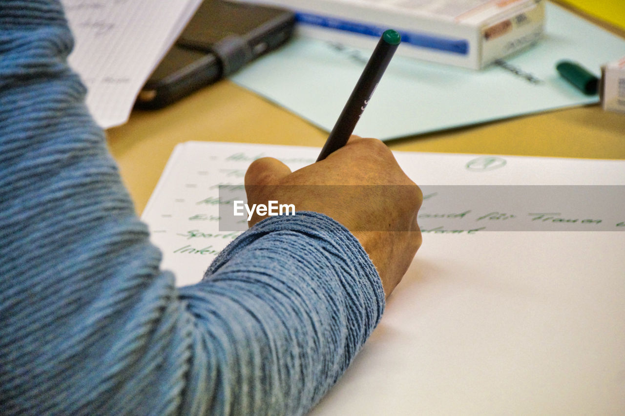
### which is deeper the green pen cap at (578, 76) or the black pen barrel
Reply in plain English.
I think the green pen cap.

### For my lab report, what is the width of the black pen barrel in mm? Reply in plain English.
Around 10 millimeters, I'd say.

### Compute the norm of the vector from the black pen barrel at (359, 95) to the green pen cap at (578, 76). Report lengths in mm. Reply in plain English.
Straight line: 230 millimeters.

